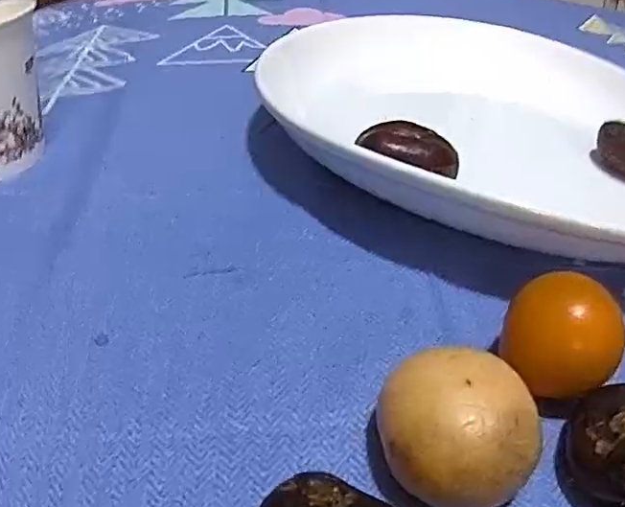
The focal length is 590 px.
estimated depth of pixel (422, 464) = 12.7 cm
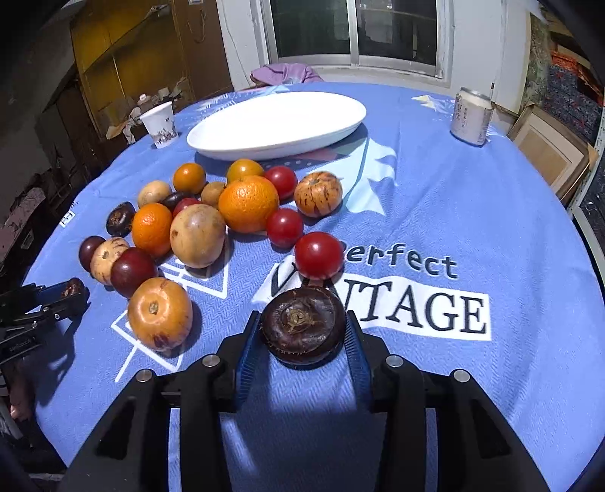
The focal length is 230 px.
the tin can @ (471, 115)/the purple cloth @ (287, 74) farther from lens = The purple cloth
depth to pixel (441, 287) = 13.7 cm
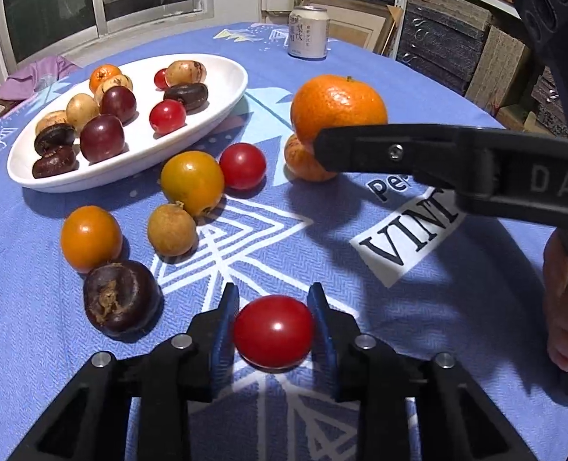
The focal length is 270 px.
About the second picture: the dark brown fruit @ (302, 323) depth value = 10.7 cm
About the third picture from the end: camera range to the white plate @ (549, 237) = 18.9 cm
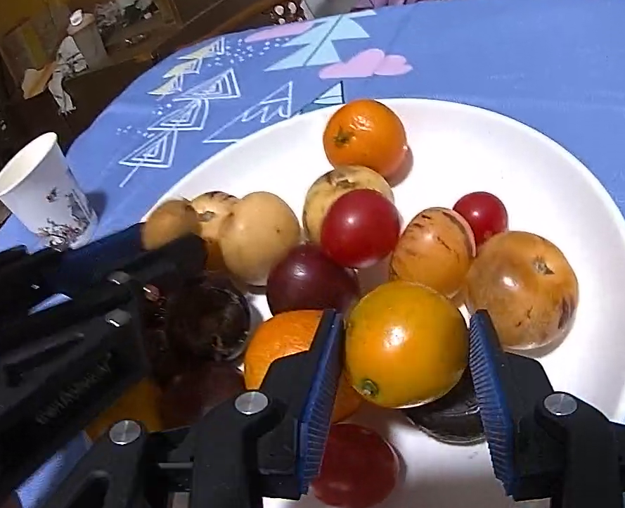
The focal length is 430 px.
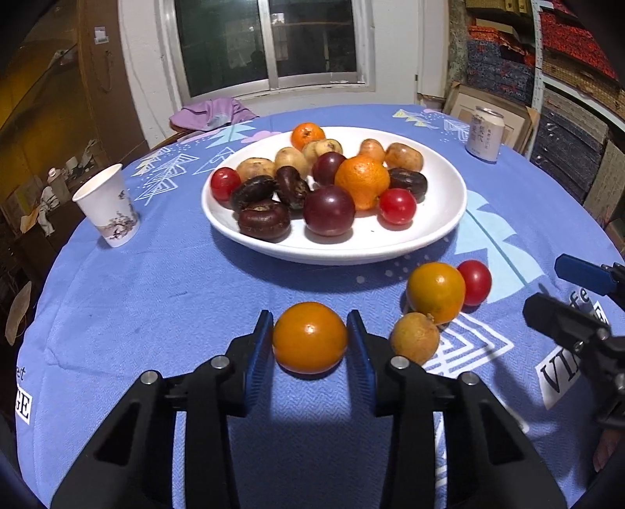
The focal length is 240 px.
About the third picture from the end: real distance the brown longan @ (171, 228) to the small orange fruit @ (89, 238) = 4.6 cm
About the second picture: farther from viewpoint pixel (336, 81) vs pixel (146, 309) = Pixel (336, 81)
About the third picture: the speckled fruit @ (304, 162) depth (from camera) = 16.3 cm
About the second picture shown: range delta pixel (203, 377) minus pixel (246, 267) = -9.7 cm
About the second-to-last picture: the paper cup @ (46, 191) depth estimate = 28.4 cm
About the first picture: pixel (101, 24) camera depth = 48.8 cm
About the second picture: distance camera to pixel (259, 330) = 11.3 cm
